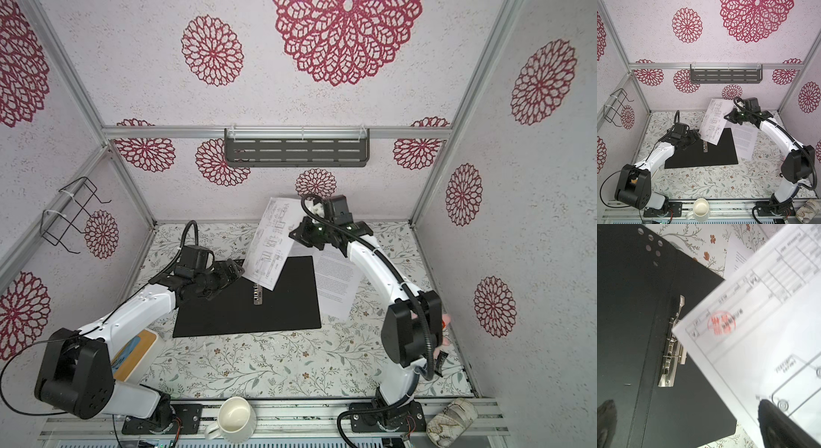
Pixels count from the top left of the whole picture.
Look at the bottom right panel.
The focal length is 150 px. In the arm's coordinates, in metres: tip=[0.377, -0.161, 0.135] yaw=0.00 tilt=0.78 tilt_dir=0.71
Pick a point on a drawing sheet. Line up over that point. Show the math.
Drawing sheet: at (812, 329)
Spot straight below the gripper: (627, 366)
Error right in the picture ~ 0.095 m
Error up in the picture ~ 0.046 m
Picture right, in the arm's axes = (cos(yaw), sin(yaw)) = (cos(0.00), sin(0.00)) = (1.000, 0.000)
Picture up, in the arm's axes = (-sin(yaw), cos(yaw)) = (0.000, 1.000)
Move = error right * picture right + error up * picture up = 0.095 * (1.000, 0.000) + 0.046 * (0.000, 1.000) = (0.095, 0.046) m
New position = tip + move = (0.377, -0.161) + (0.095, 0.046) = (0.472, -0.115) m
Distance to move = sqrt(0.095**2 + 0.046**2) = 0.106 m
Lined up already (within 0.02 m)? 0.106 >= 0.02, so no
